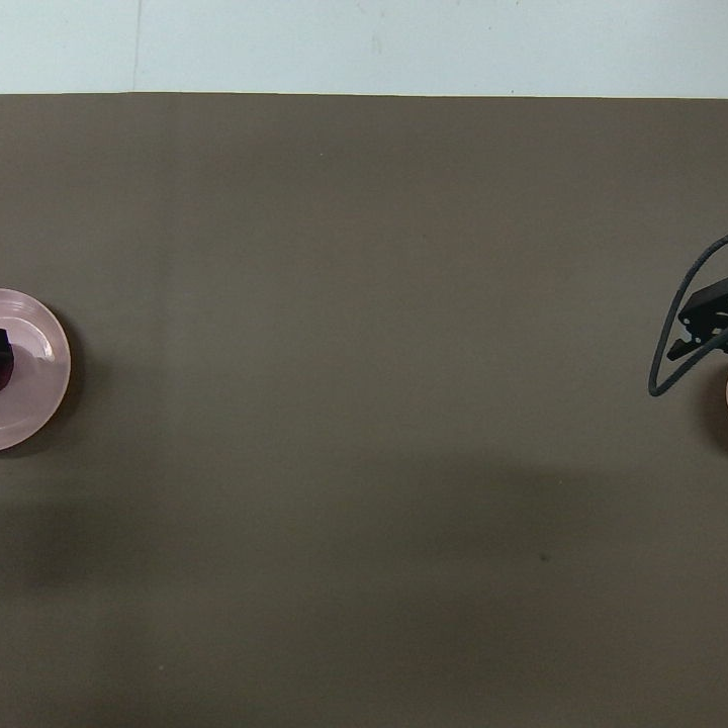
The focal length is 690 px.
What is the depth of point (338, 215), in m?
0.906
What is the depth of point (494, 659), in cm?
83.1
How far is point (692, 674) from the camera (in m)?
0.830
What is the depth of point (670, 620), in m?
0.845
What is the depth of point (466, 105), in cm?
93.1
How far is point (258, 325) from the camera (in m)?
0.887
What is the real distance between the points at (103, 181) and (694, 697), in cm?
97.9
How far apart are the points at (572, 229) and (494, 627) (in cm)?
51.3
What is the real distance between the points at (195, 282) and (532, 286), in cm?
43.4
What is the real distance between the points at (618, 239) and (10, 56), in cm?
85.2
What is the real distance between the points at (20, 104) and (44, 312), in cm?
29.5
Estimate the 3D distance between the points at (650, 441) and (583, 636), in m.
0.252
